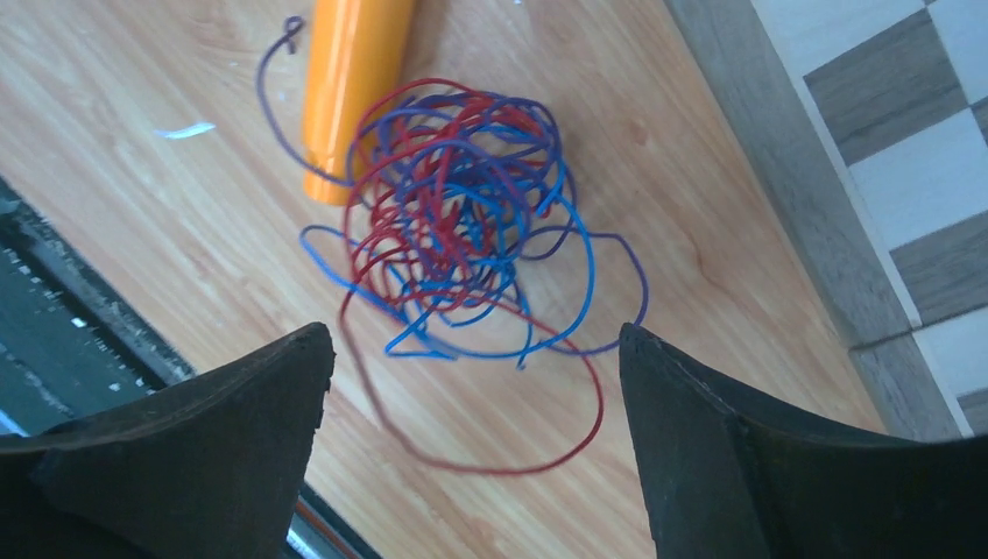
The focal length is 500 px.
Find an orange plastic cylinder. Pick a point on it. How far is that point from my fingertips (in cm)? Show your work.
Where the fingertips would meet: pixel (468, 337), depth ≈ 14.9 cm
Orange plastic cylinder: pixel (358, 26), depth ≈ 16.4 cm
Ahead = object depth − fingertip depth = 16.4 − 14.9 = 1.5 cm
Right of the fingertips ≈ -3.7 cm
Down from the fingertips ≈ -10.1 cm
Distance = √(ahead² + right² + down²) = √(1.5² + (-3.7)² + (-10.1)²) = 10.9 cm
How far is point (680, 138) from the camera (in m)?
0.179
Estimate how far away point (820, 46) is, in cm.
13.9
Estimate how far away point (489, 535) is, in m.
0.273
